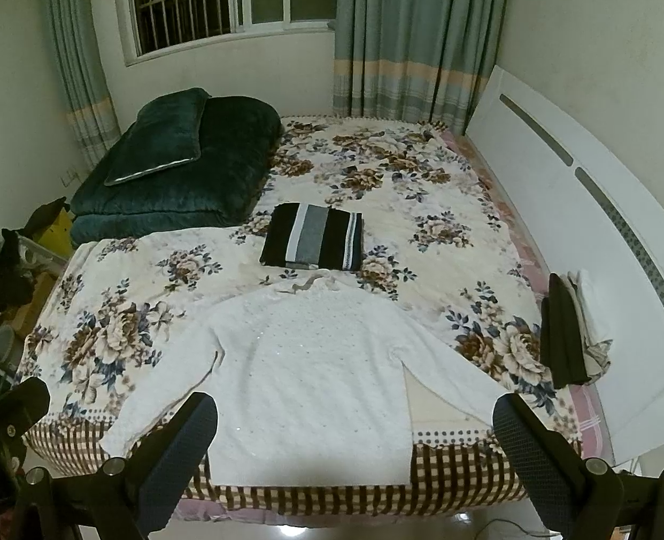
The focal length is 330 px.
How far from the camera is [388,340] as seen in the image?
796 mm

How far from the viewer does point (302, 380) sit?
0.721 metres

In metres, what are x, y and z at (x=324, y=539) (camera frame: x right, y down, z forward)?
(-0.039, 0.875, 0.818)

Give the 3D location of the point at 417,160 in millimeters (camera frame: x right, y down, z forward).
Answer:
(368, -488, 1361)

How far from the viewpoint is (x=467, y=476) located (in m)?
0.564

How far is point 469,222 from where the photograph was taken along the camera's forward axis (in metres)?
1.098

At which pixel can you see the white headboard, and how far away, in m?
[625, 279], 0.643 m

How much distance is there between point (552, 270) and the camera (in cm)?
97.5

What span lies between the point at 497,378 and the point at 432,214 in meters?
0.620

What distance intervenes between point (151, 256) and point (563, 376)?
51.72 inches

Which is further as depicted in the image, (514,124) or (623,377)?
(514,124)

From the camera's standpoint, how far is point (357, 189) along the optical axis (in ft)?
3.966

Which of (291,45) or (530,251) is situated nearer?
(530,251)

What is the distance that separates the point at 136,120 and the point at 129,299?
3.167 feet

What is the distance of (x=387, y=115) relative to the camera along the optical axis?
5.835 ft

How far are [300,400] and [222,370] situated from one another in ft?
0.679

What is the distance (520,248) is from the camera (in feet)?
3.398

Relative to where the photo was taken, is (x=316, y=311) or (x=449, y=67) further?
(x=449, y=67)
